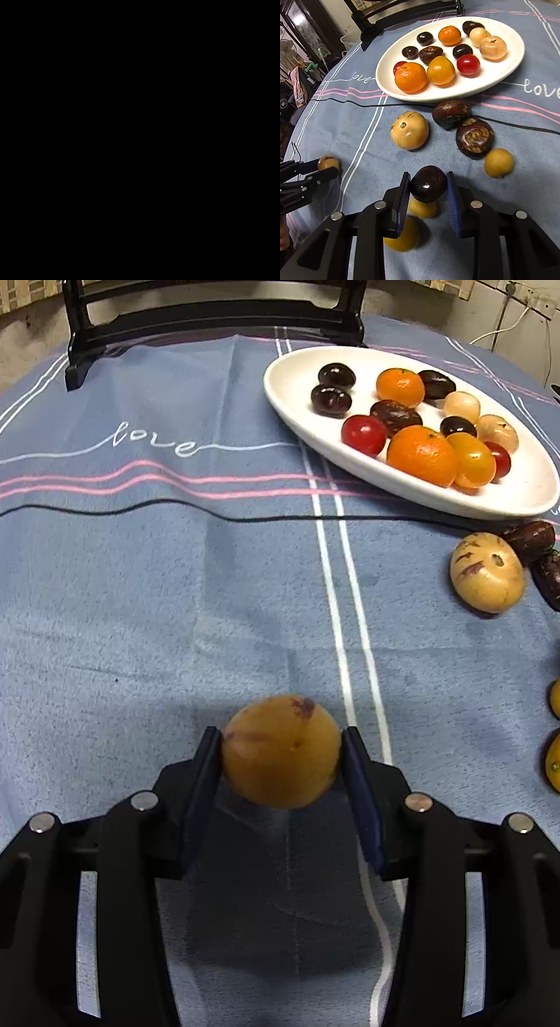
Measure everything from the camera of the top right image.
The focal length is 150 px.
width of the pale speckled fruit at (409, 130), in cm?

approximately 4 centimetres

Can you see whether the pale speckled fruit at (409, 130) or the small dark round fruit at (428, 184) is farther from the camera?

the pale speckled fruit

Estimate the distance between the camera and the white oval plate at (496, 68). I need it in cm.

approximately 18 centimetres

